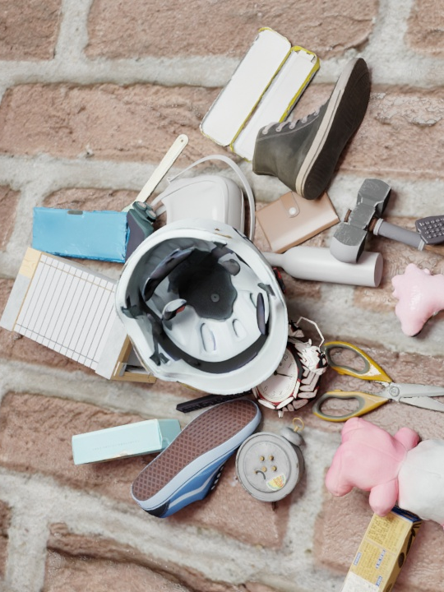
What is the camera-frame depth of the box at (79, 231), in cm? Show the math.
Opposite edges: (32, 231), (127, 236)
Physical size parallel to the image plane ≈ 17.3 cm
Size in pixels = √((127 - 32)² + (236 - 231)²) = 95 px
Focal length ≈ 750 px
Depth = focal length × physical size / size in pixels = 750 × 17.3 / 95 = 136.6 cm
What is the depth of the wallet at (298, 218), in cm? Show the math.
Opposite edges: (260, 232), (329, 197)
Physical size parallel to the image plane ≈ 12.5 cm
Size in pixels = √((329 - 260)² + (232 - 197)²) = 77 px
Depth = focal length × physical size / size in pixels = 750 × 12.5 / 77 = 121.8 cm
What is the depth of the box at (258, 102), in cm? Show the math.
Opposite edges: (289, 40), (221, 146)
Physical size parallel to the image plane ≈ 21.2 cm
Size in pixels = √((289 - 221)² + (146 - 40)²) = 126 px
Depth = focal length × physical size / size in pixels = 750 × 21.2 / 126 = 126.2 cm
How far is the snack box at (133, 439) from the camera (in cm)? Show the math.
Opposite edges: (72, 448), (181, 430)
Physical size parallel to the image plane ≈ 18.5 cm
Size in pixels = √((181 - 72)² + (448 - 430)²) = 110 px
Depth = focal length × physical size / size in pixels = 750 × 18.5 / 110 = 126.1 cm
